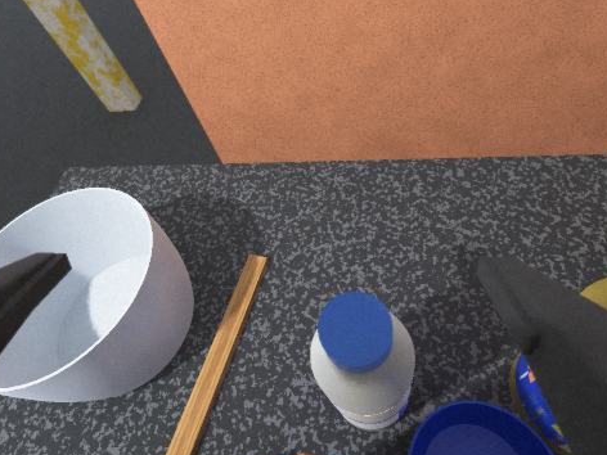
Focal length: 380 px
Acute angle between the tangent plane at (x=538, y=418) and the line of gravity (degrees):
0
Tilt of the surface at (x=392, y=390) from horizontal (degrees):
66
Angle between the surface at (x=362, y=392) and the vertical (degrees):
25
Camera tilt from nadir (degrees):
34
